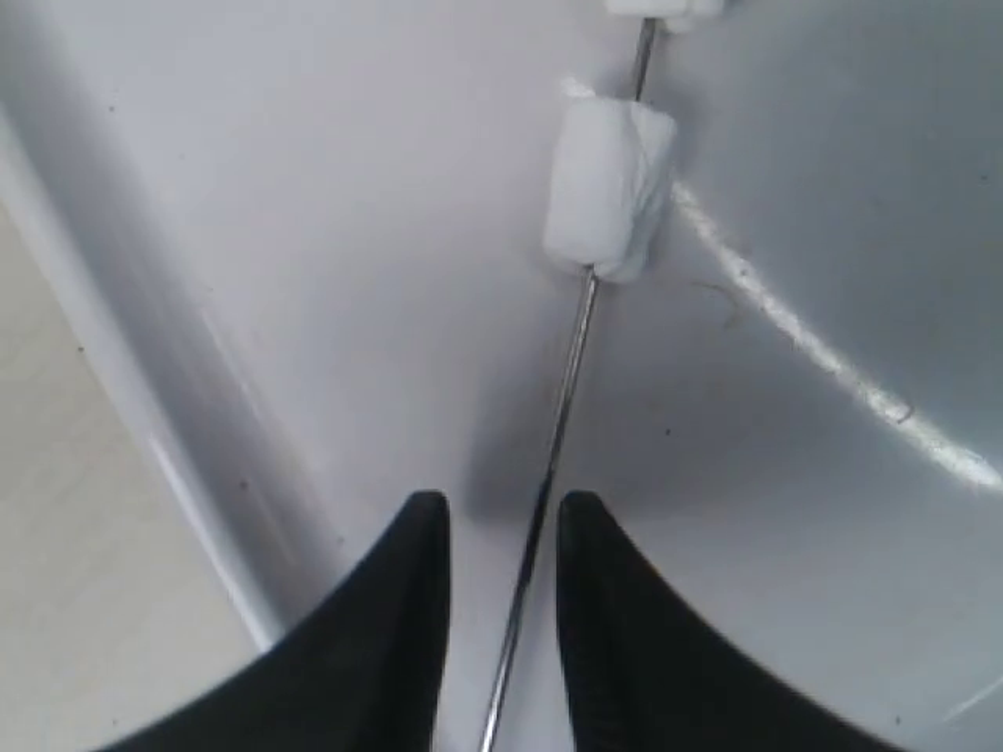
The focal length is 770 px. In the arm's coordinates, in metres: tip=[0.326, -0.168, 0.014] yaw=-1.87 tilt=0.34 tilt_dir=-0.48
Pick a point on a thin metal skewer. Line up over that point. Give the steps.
Thin metal skewer: at (590, 285)
Going straight down, the gripper lands at: (501, 516)
Offset right in the image ≈ 0.015 m
Offset up in the image ≈ 0.041 m
Image right, in the arm's axes = (cos(yaw), sin(yaw)) = (cos(-1.87), sin(-1.87)) = (-0.295, -0.956)
Image up, in the arm's axes = (-sin(yaw), cos(yaw)) = (0.956, -0.295)
Move = offset right × image right + offset up × image up = 0.015 × (-0.295, -0.956) + 0.041 × (0.956, -0.295) = (0.035, -0.026) m
Target = tip + move = (0.326, -0.168) + (0.035, -0.026) = (0.361, -0.194) m
Distance to move = √(0.035² + (-0.026)²) = 0.044 m
Already lined up (within 0.02 m)? 0.044 ≥ 0.02, so no
